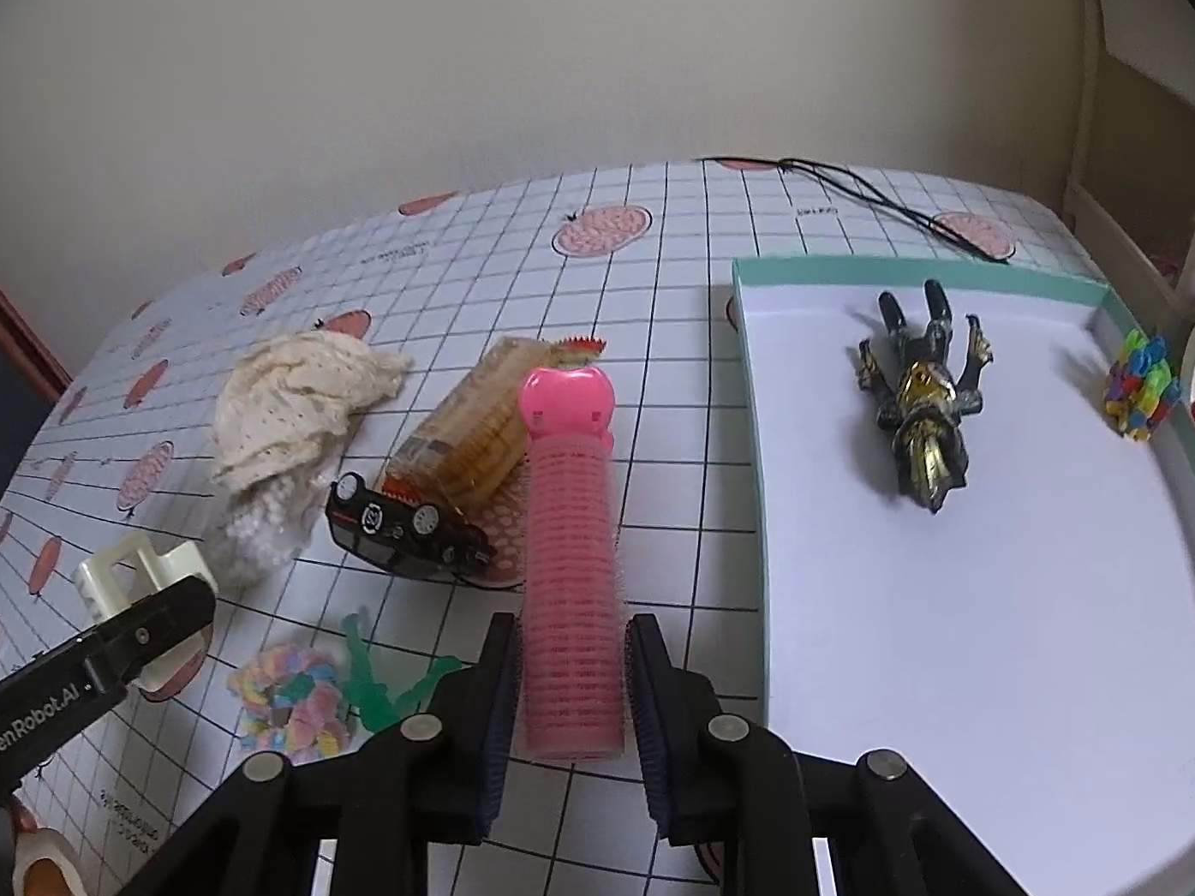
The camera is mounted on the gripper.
(1) Is the pink hair roller small enough across to fit a 0.046 metres opening? (yes/no)
Solution: Yes
(2) how far away is the pastel scrunchie seen at [293, 701] from the pink hair roller seen at [571, 573]
(Unit: m)
Solution: 0.109
